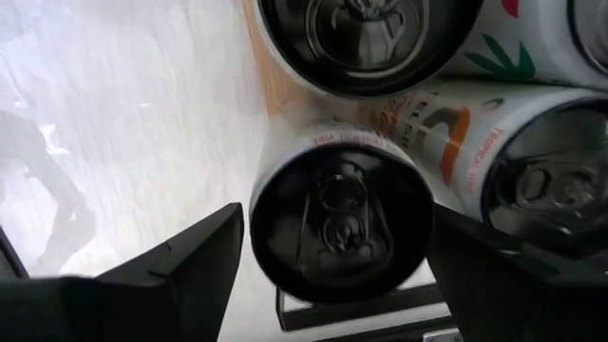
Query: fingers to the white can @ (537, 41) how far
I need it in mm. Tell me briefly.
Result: Something like 82 mm.
